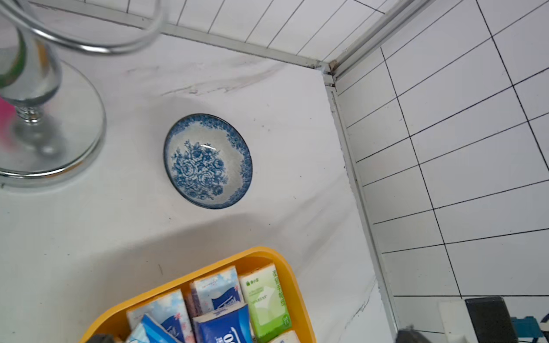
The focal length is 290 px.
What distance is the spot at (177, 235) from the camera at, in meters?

0.356 meters

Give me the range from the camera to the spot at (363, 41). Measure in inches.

24.8 inches

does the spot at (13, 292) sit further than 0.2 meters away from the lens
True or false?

true

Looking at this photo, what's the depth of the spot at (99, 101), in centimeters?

32.7 centimeters

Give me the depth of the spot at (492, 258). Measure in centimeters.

47.9 centimeters

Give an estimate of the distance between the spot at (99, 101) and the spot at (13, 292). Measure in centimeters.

20.3 centimeters

